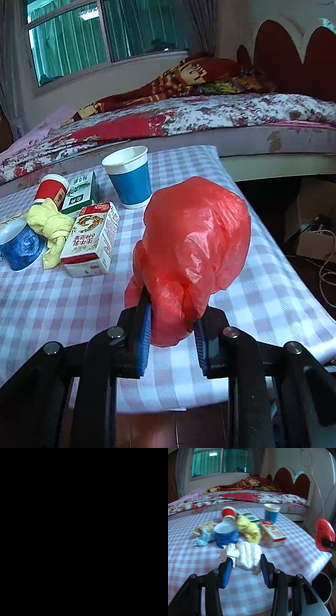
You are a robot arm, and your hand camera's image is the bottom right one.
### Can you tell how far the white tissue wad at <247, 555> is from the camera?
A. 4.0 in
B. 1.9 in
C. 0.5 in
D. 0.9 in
A

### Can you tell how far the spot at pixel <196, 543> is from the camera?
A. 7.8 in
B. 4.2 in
A

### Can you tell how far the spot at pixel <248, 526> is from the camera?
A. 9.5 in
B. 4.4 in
A

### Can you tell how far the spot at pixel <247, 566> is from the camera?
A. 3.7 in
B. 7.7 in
A

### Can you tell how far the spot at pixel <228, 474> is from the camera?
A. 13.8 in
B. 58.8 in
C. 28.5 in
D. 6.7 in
B

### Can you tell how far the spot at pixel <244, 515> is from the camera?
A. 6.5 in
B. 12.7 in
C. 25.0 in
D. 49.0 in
B

